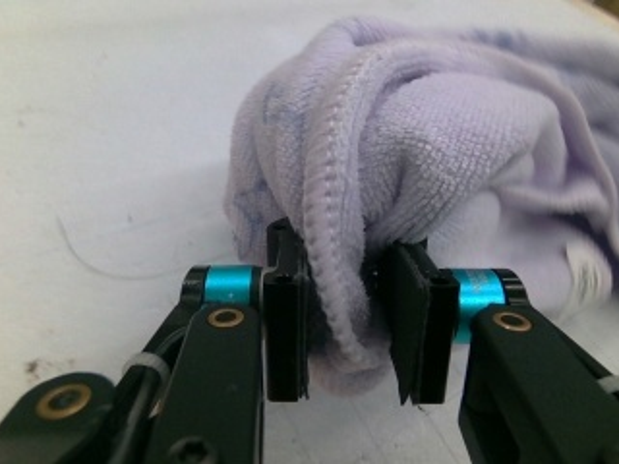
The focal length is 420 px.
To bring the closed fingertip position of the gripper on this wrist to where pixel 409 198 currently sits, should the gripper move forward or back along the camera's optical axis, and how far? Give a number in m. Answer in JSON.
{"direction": "back", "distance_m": 0.026}

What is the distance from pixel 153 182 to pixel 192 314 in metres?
0.11

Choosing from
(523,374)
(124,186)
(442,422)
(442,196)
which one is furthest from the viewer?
(124,186)

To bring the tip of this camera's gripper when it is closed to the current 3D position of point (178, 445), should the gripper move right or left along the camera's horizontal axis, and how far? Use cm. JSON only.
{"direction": "left", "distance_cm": 2.3}

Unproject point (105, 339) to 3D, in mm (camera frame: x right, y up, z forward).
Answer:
(-63, -33, 127)

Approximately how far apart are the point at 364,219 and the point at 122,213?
0.348 ft

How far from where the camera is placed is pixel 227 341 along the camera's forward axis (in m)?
0.07

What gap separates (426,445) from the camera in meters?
0.13

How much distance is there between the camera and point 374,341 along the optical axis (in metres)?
0.09

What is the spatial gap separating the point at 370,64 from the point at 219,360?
6.7cm

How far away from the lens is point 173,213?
162 millimetres

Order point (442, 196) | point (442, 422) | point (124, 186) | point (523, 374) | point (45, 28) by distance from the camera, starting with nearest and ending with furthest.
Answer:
1. point (523, 374)
2. point (442, 196)
3. point (442, 422)
4. point (124, 186)
5. point (45, 28)

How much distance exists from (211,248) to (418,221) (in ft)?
0.29

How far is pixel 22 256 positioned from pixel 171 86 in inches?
4.46

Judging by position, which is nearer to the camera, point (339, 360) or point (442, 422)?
point (339, 360)

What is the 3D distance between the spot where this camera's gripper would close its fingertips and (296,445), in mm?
55

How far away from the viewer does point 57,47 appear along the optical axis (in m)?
0.21

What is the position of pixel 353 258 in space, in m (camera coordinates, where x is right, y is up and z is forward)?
(0.009, -0.005, 0.088)

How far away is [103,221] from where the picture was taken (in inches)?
6.06

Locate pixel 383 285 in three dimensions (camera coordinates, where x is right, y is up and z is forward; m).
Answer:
(0.017, -0.012, 0.095)

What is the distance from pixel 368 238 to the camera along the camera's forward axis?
9.4 centimetres

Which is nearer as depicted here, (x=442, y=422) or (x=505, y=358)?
(x=505, y=358)

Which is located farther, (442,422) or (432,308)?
(442,422)

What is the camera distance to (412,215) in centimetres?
8.9

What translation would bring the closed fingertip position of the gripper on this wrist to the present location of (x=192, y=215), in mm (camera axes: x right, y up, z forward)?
(-53, 14, 50)

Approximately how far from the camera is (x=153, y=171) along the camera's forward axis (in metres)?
0.17
